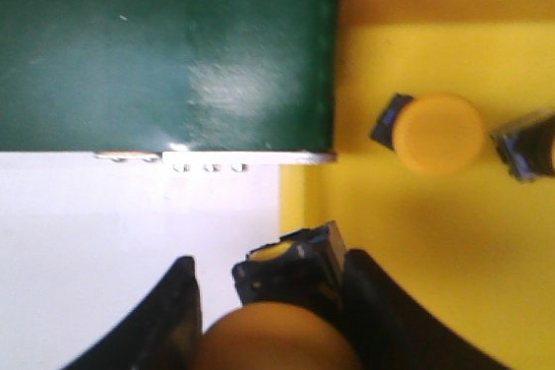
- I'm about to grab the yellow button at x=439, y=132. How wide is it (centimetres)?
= 3.8
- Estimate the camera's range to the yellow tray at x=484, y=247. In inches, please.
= 11.2
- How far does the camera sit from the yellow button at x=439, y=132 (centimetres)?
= 20.7
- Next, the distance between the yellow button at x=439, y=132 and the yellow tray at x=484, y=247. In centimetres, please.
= 11.4
